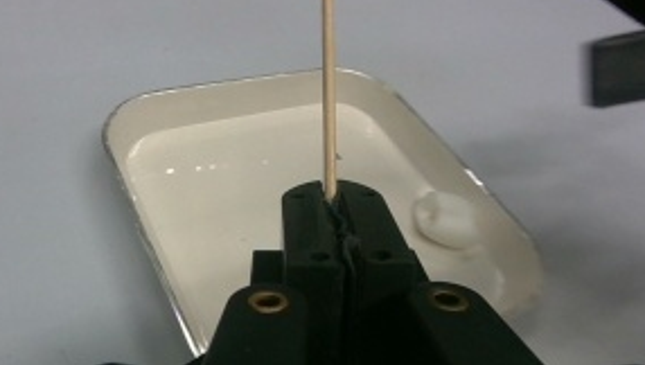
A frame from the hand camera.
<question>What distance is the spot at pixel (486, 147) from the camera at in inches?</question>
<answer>11.3 in.</answer>
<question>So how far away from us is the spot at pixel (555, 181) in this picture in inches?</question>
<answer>11.1 in.</answer>
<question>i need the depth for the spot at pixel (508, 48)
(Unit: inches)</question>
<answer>15.0 in.</answer>
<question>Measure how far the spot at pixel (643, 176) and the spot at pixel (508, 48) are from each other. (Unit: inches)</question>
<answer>5.2 in.</answer>
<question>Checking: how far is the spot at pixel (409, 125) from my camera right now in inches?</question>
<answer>10.1 in.</answer>
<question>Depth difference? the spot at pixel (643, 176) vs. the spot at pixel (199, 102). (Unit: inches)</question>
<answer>3.3 in.</answer>
